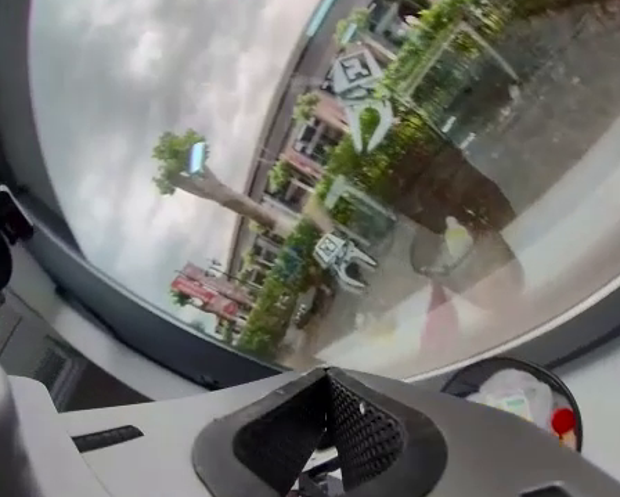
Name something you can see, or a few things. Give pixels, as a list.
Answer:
- bin [516,400]

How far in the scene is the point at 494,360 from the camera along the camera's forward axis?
31.8 centimetres

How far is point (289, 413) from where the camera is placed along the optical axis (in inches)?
2.88

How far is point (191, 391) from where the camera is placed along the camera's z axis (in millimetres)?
1288

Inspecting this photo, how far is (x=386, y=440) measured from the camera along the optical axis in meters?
0.056

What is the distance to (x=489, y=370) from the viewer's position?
32.0cm

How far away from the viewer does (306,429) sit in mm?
80

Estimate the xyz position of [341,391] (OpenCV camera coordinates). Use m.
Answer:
(0.014, 0.068, 0.085)

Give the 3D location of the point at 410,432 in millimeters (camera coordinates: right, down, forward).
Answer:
(31, 58, 47)

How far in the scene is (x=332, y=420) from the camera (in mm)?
87

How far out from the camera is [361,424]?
70mm
